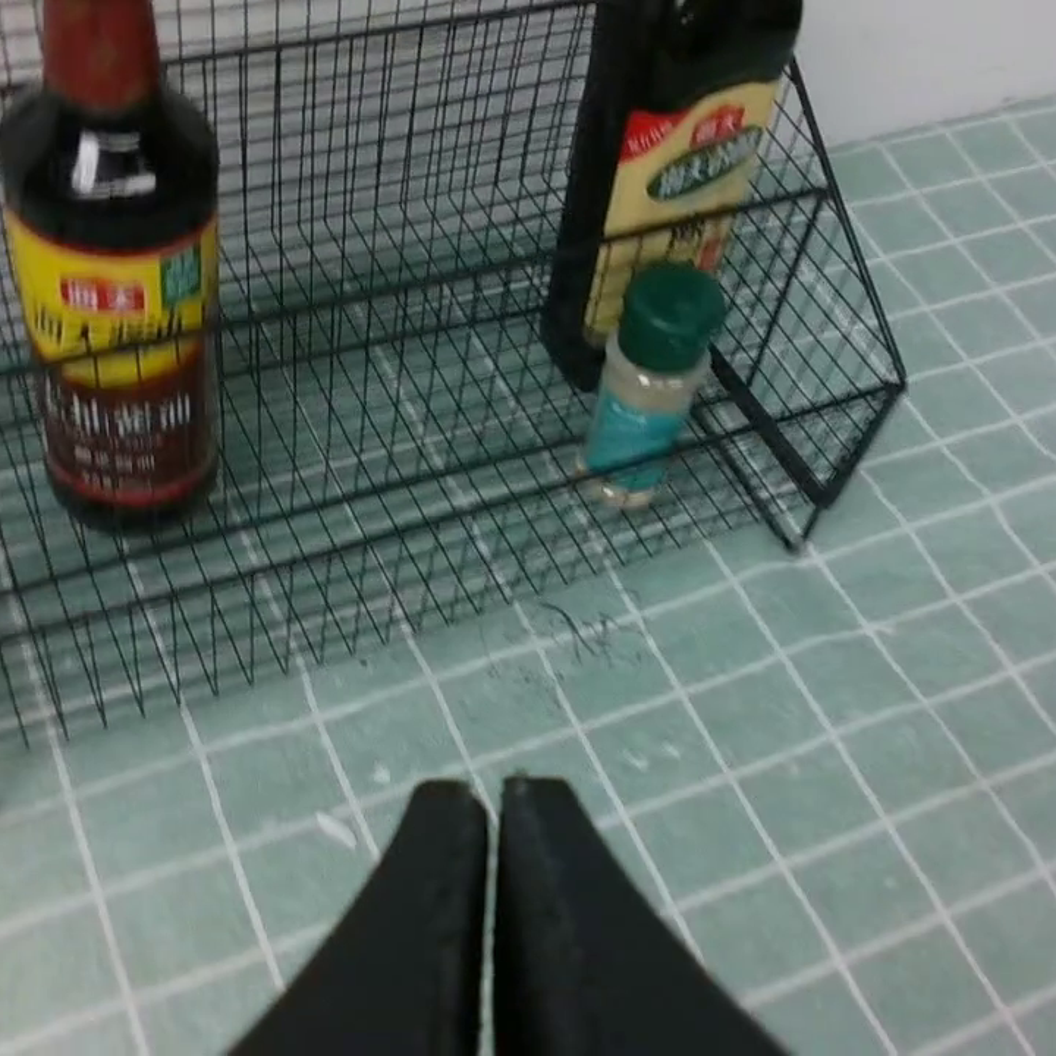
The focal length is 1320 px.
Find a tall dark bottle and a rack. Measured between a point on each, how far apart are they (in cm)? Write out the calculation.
Tall dark bottle: at (104, 141), depth ≈ 37.4 cm
Rack: at (398, 515), depth ≈ 58.1 cm
Difference across the image ≈ 12.3 cm
Depth difference = 58.1 - 37.4 = 20.7 cm
Total distance = √(difference across the image² + depth difference²) = √(12.3² + 20.7²) = 24.1 cm
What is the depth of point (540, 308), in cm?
62.6
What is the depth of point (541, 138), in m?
0.649
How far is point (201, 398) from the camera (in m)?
0.466
